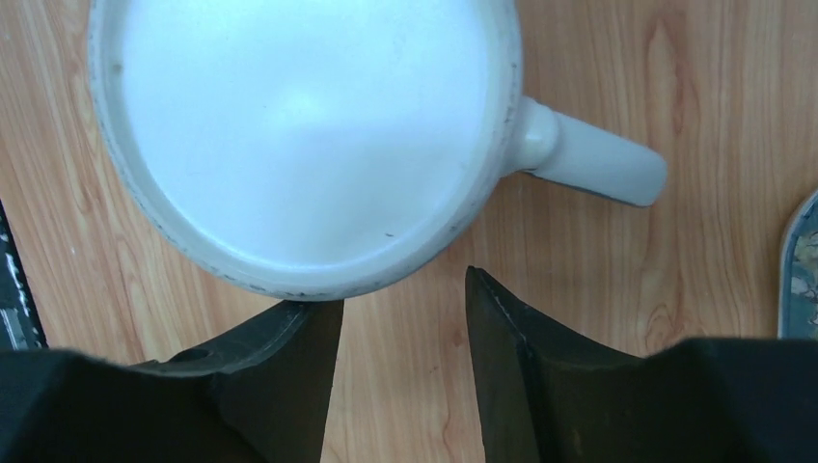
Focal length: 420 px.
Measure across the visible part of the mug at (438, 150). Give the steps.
Real span: about 13.4 cm
Opposite edges: (109, 150), (651, 150)
Span in pixels = 651 - 109 = 542 px
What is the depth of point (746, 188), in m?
0.18
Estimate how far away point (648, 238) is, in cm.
18.8
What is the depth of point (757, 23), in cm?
16.3
